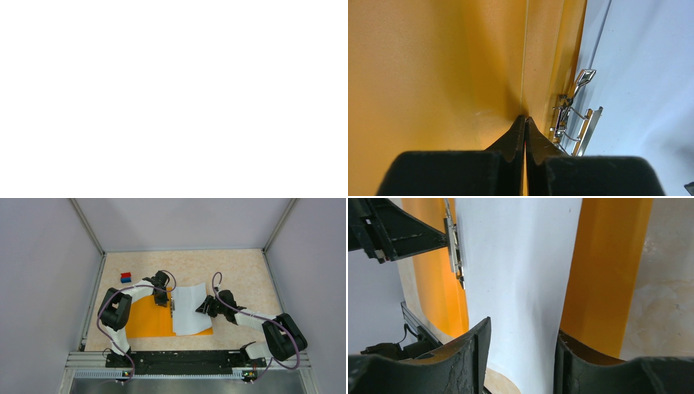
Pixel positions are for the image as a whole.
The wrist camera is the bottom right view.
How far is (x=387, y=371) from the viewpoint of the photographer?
0.117 ft

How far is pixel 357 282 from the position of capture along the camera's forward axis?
23.03 inches

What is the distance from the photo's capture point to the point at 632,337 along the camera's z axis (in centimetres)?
12.5

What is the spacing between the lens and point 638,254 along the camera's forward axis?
11.0cm

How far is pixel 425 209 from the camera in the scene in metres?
0.312

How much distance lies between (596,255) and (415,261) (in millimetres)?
440

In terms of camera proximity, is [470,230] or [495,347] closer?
[470,230]

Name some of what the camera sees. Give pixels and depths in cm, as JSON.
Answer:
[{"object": "white paper", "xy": [519, 271], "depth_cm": 17.8}]

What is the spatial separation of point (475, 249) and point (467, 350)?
0.168 metres

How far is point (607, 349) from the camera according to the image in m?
0.139

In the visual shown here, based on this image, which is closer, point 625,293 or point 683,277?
point 683,277

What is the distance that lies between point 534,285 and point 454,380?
0.116 m

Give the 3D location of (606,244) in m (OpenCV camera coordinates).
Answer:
(0.059, -0.036, 0.122)

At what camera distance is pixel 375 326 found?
2.161ft

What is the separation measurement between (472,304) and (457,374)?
0.684 ft

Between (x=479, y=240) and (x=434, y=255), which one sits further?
(x=434, y=255)

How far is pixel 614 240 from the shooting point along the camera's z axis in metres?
0.118

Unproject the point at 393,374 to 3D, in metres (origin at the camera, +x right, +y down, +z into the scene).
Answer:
(-0.027, 0.016, 0.037)
